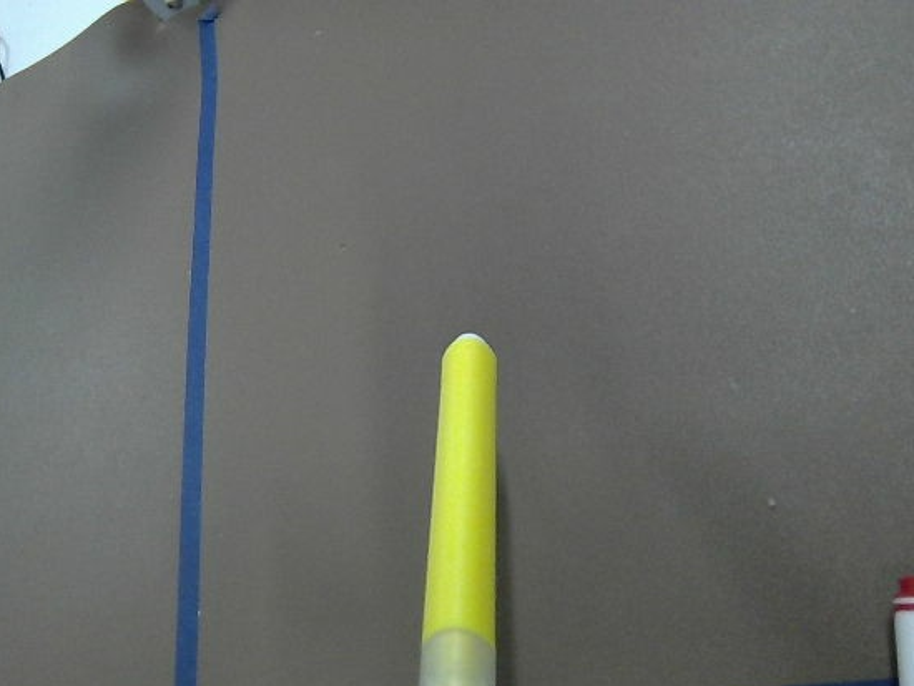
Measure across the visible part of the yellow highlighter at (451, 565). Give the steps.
Physical size ~ 1.5 cm
Edge pixels: (427, 565), (493, 565)
Apparent size = 493 - 427 = 66 px
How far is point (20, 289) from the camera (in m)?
0.411
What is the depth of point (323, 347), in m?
0.305
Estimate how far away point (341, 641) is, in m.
0.257
